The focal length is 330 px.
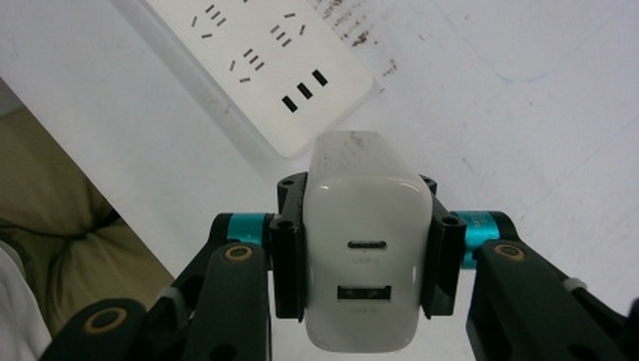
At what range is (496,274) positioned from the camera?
6.4cm

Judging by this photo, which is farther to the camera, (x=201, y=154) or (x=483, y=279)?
(x=201, y=154)

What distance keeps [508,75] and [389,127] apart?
10.2cm

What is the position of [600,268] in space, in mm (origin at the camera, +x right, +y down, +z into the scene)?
(221, 70, 255)

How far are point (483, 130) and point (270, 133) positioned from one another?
0.540ft

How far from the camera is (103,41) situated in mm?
261

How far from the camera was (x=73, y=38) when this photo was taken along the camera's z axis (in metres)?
0.262

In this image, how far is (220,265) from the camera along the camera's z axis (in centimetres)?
6.7

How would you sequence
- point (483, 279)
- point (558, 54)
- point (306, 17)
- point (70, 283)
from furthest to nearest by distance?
point (70, 283)
point (558, 54)
point (306, 17)
point (483, 279)

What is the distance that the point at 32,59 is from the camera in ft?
0.863

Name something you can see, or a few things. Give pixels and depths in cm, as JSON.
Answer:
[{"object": "white charger", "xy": [369, 263], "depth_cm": 8.1}]

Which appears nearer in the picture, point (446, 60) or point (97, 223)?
point (446, 60)

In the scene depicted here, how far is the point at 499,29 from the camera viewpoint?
0.837ft

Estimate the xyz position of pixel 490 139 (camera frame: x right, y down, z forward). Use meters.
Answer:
(0.134, -0.032, 0.256)

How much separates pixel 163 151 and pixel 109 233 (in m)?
0.233

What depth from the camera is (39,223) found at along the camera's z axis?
40.8 cm

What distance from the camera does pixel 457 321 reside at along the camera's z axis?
10.13 inches

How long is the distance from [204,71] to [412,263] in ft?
0.780
